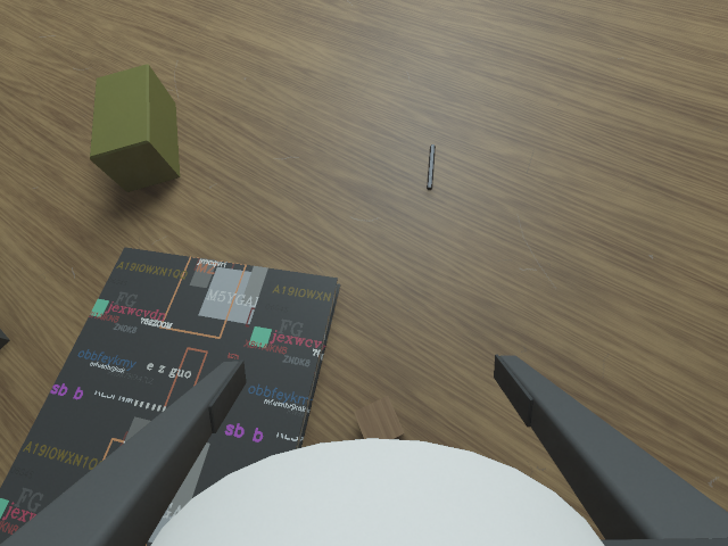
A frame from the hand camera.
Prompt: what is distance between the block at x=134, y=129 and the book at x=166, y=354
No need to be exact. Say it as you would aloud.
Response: Six inches.

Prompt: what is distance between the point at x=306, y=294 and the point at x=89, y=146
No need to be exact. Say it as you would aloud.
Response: Ten inches.

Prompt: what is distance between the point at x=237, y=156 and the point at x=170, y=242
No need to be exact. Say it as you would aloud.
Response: Three inches.

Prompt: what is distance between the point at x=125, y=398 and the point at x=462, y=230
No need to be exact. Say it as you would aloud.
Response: Nine inches.

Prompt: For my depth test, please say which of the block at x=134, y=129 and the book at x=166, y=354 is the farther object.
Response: The block.

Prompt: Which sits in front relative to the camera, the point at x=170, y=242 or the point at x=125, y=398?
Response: The point at x=125, y=398.

